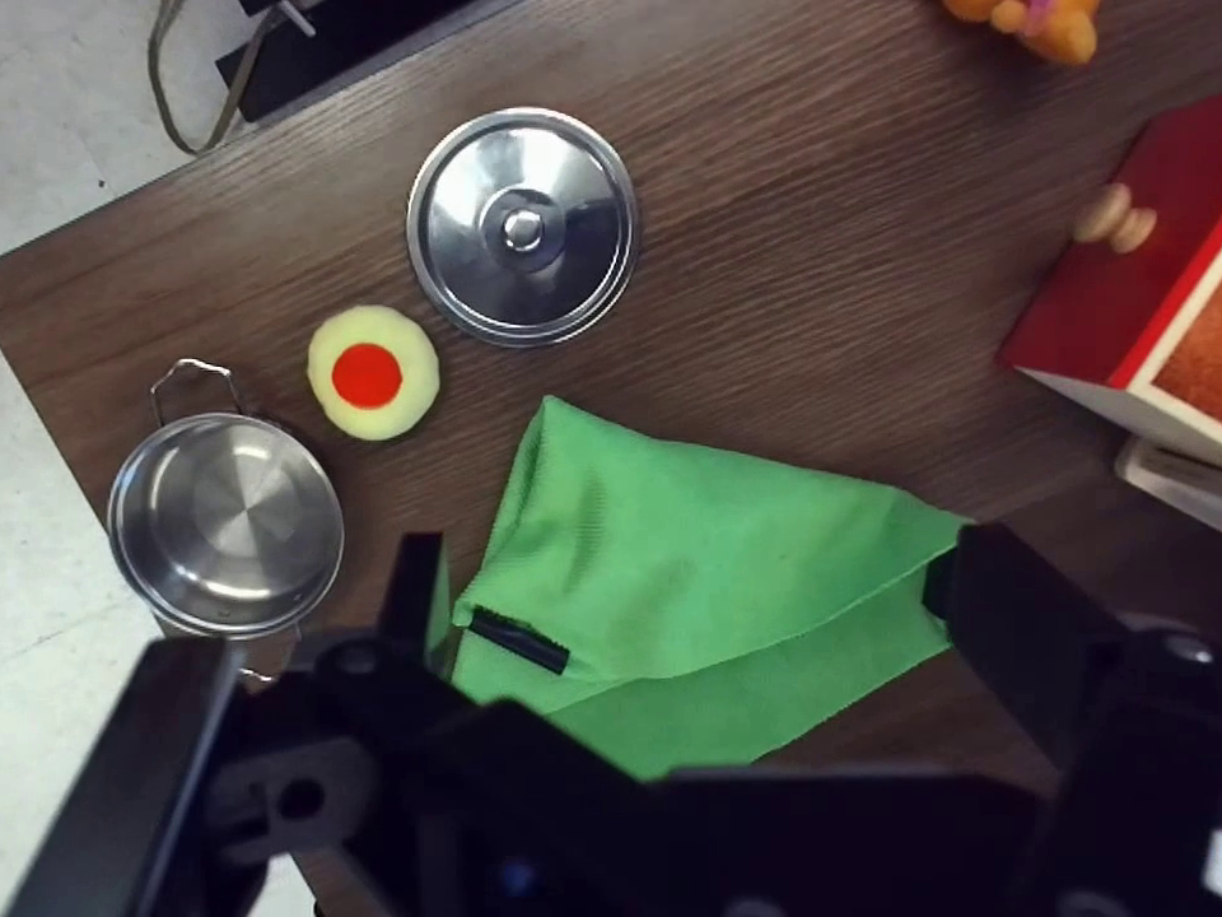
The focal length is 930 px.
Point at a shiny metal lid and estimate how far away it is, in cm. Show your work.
Pixel: (521, 224)
Edge pixels: (523, 108), (523, 347)
Span in pixels = 347 - 108 = 239 px
Physical span ≈ 9.6 cm
Depth = focal length · physical span / span in pixels = 930 · 9.6 / 239 = 37.4 cm
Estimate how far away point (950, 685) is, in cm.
43.6
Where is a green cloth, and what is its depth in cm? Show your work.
Pixel: (718, 568)
Edge pixels: (485, 558), (906, 670)
Span in pixels = √((906 - 485)² + (670 - 558)²) = 436 px
Physical span ≈ 19.8 cm
Depth = focal length · physical span / span in pixels = 930 · 19.8 / 436 = 42.2 cm
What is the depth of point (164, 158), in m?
1.059
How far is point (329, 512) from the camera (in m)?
0.415
